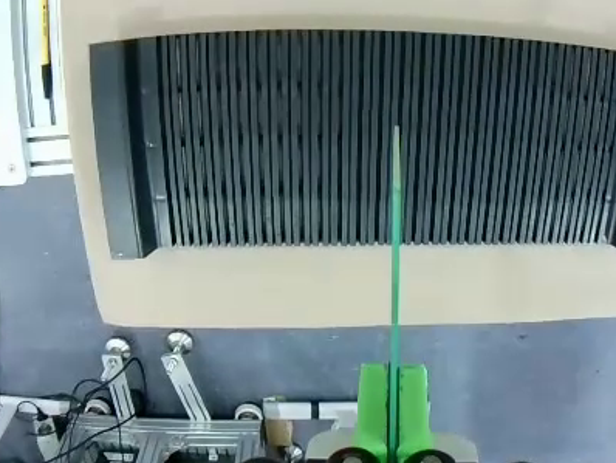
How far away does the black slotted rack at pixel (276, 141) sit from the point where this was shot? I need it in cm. 44.0
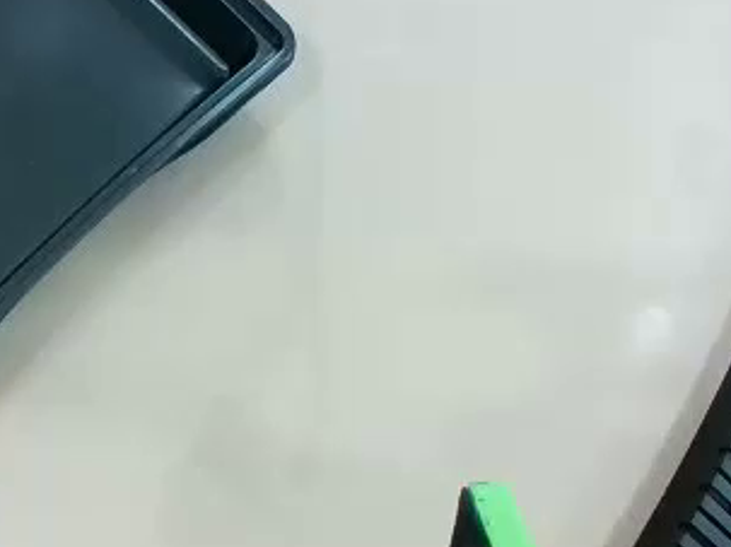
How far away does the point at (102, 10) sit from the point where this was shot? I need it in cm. 26.4
